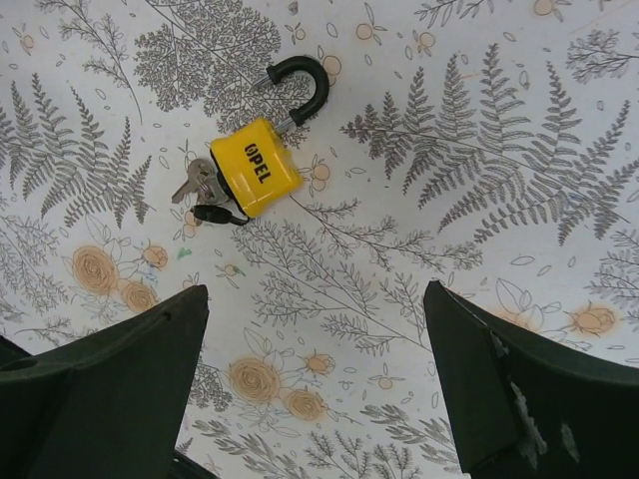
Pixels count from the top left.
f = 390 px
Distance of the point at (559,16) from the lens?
That's 19.0 cm.
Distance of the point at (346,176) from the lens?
That's 23.4 cm.
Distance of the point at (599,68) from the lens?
That's 19.2 cm.
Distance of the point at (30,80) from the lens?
That's 26.1 cm.
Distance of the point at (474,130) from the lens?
That's 21.2 cm.
